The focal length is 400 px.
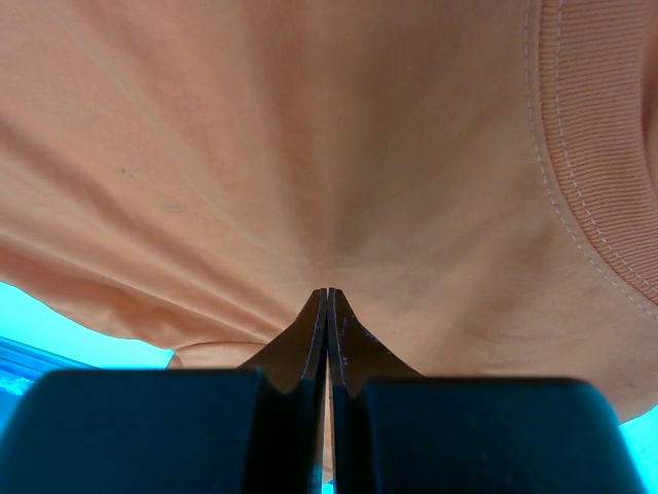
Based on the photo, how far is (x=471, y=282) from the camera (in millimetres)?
146

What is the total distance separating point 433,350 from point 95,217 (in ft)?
0.54

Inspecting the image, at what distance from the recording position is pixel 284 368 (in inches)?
3.09

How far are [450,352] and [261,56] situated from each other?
13.7cm

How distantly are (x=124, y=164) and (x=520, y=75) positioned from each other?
138mm

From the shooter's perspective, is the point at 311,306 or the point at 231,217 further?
the point at 231,217

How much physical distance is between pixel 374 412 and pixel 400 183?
0.10 metres

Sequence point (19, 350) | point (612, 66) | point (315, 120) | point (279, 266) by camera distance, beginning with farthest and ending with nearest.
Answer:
point (19, 350)
point (279, 266)
point (315, 120)
point (612, 66)

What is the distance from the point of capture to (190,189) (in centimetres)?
15.2

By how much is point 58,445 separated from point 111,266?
19.3cm

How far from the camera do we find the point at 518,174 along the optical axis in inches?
4.49

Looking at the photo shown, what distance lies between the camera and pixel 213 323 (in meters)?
0.21

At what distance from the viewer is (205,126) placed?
0.13m

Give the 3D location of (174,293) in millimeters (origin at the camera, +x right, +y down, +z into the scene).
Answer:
(-79, 21, 203)

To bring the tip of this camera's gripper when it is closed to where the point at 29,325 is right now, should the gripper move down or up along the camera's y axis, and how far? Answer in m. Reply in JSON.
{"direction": "down", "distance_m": 0.039}

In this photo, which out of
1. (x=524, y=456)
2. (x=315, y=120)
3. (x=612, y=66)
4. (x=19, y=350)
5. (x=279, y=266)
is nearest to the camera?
(x=524, y=456)

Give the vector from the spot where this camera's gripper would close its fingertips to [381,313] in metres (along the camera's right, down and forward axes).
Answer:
(0.023, 0.008, 0.021)

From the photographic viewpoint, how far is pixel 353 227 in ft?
0.47

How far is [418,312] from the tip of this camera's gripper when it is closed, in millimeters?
41

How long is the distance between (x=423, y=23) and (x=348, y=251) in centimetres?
8.0

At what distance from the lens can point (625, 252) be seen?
120 millimetres

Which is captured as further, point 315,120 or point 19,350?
point 19,350

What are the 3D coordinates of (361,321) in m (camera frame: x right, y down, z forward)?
(0.014, 0.030, 0.176)

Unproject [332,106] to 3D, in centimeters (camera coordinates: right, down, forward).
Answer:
(0.1, -4.2, 11.4)

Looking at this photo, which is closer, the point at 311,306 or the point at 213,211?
the point at 311,306

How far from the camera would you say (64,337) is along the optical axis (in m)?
0.30

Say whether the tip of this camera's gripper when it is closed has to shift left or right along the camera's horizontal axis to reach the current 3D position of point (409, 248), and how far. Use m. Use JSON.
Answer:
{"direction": "right", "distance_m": 0.029}
